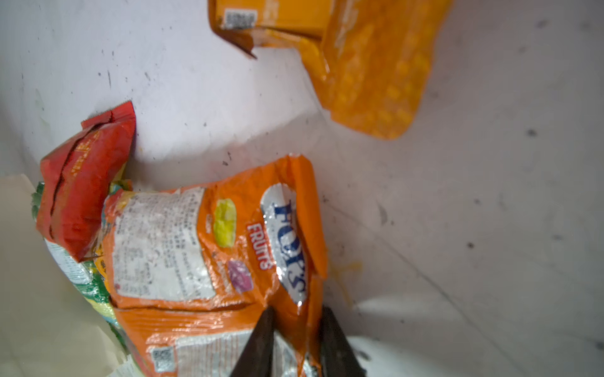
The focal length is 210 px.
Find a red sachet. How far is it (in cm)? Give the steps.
Location: (82, 182)
Endpoints: (52, 242), (102, 113)
Span in the image = sqrt((102 - 52)^2 + (242 - 113)^2) = 138 px
Actual span: about 8.5 cm
Depth = focal length * actual span / span in the image = 210 * 8.5 / 138 = 12.9 cm
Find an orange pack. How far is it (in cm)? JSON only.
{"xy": [212, 248], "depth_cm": 8.4}
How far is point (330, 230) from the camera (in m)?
0.086
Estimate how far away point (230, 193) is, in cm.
8.0
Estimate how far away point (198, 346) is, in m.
0.096
